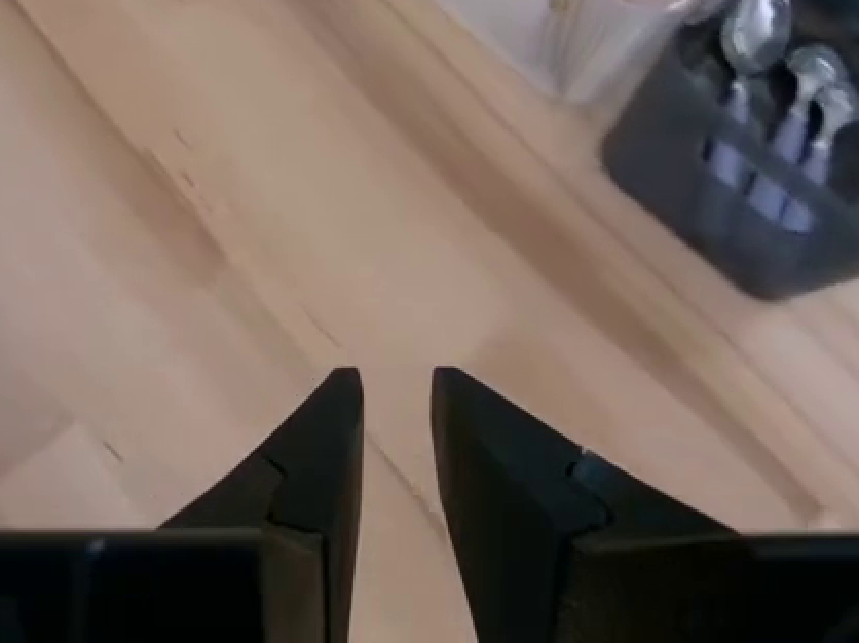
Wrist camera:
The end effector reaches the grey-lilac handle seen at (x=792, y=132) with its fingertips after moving 23.2 cm right, 0.4 cm up and 26.7 cm forward.
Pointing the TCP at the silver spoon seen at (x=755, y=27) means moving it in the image up.
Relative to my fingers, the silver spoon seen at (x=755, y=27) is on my right.
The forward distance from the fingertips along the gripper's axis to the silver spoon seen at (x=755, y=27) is 29.8 cm.
